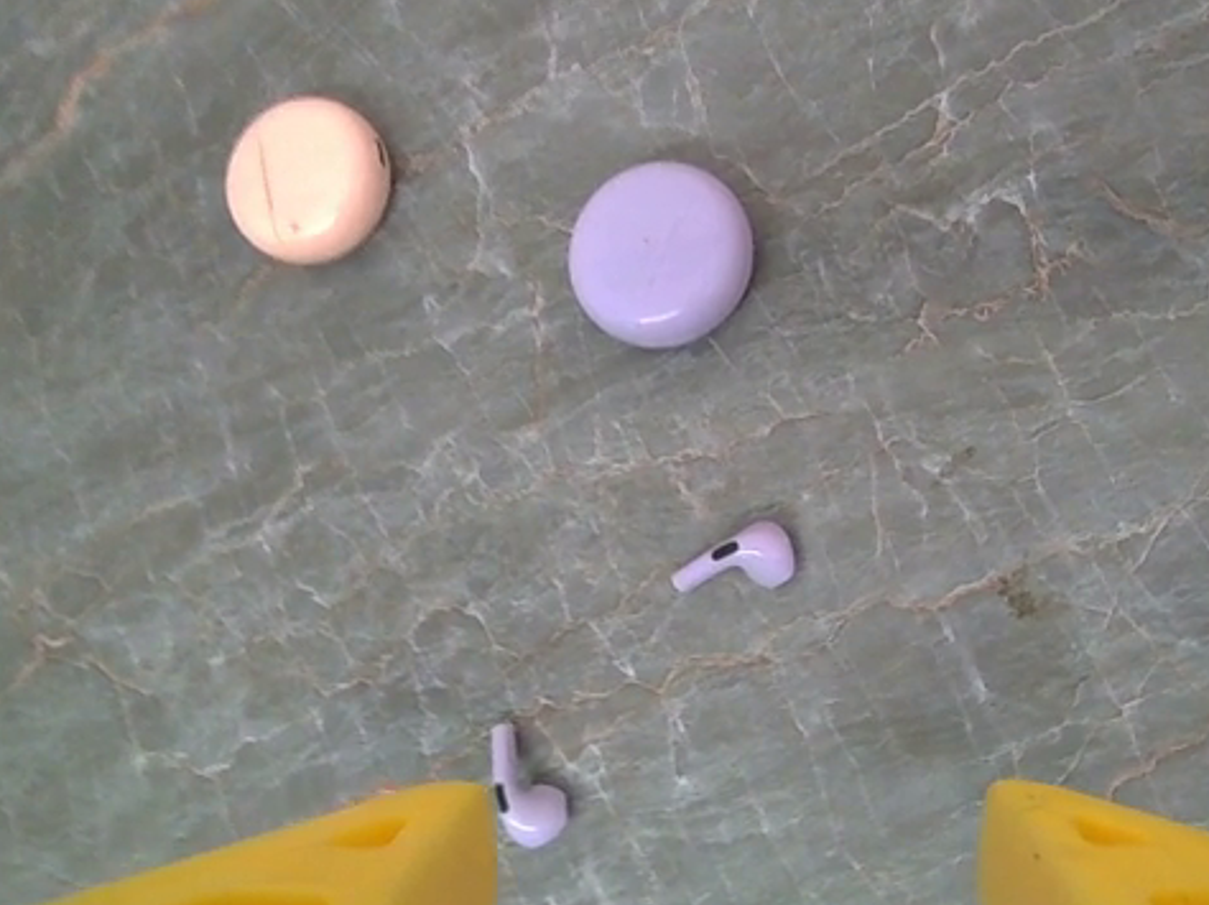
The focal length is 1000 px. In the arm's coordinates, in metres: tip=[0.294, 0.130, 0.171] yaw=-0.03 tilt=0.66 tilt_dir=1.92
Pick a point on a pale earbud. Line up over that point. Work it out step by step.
Pale earbud: pixel (758, 549)
Where the gripper would land: (912, 687)
Error right in the picture ~ -0.035 m
Error up in the picture ~ 0.034 m
Picture right, in the arm's axes = (cos(yaw), sin(yaw)) = (cos(-0.03), sin(-0.03)) = (1.000, -0.030)
Picture up, in the arm's axes = (-sin(yaw), cos(yaw)) = (0.030, 1.000)
Move = error right * picture right + error up * picture up = -0.035 * (1.000, -0.030) + 0.034 * (0.030, 1.000) = (-0.034, 0.035) m
New position = tip + move = (0.294, 0.130) + (-0.034, 0.035) = (0.260, 0.165) m
Length of the move = sqrt((-0.034)**2 + 0.035**2) = 0.049 m
Lined up to begin with (within 0.02 m)? 0.049 >= 0.02, so no
